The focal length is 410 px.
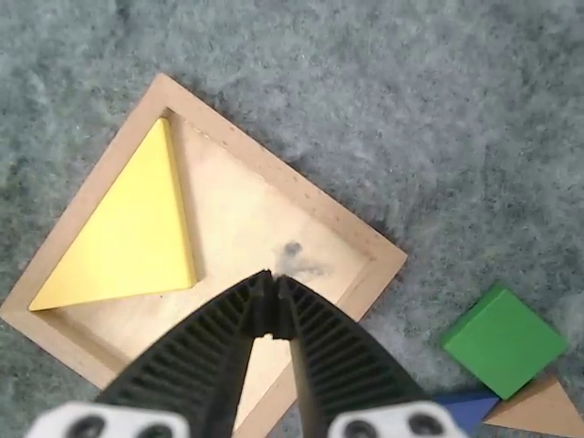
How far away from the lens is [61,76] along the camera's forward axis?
18.1 centimetres

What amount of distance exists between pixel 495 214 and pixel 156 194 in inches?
5.59

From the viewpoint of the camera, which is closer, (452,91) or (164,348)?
(164,348)

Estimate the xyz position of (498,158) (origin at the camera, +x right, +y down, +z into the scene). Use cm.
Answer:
(8.3, -2.5, 17.2)

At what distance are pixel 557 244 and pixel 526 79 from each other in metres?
0.070

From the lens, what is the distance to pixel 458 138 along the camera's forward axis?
0.174 metres

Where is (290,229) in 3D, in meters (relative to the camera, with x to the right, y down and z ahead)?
(-0.004, 0.004, 0.177)

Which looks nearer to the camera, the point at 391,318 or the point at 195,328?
the point at 195,328

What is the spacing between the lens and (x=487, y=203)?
17.2 cm

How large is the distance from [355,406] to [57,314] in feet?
0.520

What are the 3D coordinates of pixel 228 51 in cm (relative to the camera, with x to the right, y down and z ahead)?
(-3.1, -7.2, 17.8)

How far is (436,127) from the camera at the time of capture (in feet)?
0.574

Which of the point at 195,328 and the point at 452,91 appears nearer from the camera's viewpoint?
the point at 195,328

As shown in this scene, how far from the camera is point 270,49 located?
0.580 feet

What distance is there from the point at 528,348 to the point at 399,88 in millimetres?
122

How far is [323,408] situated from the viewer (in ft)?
0.265

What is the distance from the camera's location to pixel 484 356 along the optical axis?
173mm

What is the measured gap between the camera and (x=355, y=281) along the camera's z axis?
178mm

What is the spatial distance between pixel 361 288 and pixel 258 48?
0.112 metres

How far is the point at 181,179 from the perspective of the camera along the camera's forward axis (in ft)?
0.587

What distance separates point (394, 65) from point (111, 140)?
0.418 ft
